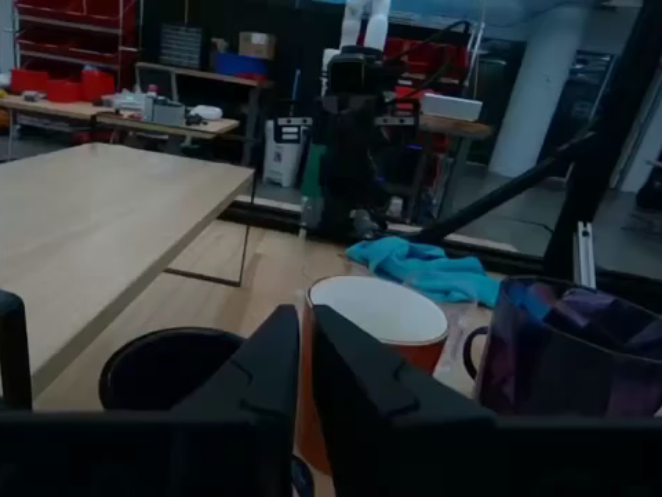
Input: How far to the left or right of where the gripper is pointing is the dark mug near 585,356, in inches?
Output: right: 5.6 inches
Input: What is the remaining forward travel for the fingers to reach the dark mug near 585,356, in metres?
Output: ~0.088 metres
